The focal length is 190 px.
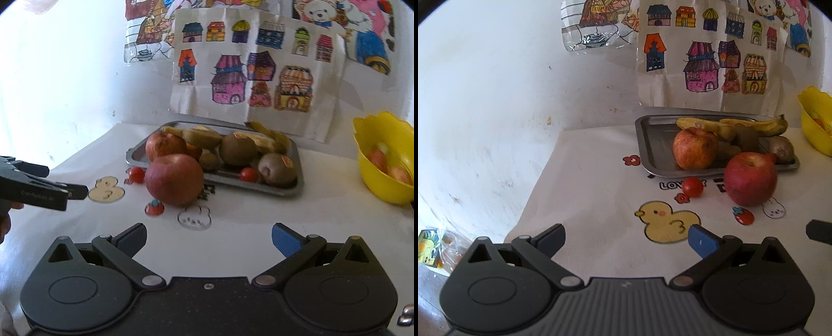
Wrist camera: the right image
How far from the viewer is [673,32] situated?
285mm

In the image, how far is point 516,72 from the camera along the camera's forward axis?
0.318 m

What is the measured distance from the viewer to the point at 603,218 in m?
0.210

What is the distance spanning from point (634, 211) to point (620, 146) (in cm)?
15.3

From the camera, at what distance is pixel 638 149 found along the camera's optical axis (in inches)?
11.61

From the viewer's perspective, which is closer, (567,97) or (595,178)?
(595,178)

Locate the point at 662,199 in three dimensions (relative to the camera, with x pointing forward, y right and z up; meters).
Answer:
(0.228, 0.043, -0.024)

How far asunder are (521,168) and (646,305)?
52.2 cm

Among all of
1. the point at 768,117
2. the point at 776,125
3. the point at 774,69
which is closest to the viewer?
the point at 776,125

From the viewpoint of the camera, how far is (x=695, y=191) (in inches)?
8.59

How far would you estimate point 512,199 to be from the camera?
540mm

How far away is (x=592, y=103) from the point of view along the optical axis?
1.249 feet

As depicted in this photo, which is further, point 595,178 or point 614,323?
point 595,178

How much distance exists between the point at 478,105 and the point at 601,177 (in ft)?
1.289

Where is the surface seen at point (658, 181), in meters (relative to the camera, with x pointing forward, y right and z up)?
(0.257, 0.042, -0.002)

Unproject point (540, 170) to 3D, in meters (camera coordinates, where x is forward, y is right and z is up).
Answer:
(0.477, -0.234, 0.023)

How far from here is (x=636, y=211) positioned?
0.708 feet

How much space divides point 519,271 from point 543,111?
403 millimetres

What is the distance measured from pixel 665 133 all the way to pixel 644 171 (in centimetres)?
12.9

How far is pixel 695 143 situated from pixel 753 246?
17.3 centimetres

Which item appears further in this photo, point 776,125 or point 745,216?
point 776,125

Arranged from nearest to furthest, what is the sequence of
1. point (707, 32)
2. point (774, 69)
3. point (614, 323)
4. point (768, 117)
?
point (614, 323) → point (707, 32) → point (774, 69) → point (768, 117)

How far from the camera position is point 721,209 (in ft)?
0.680
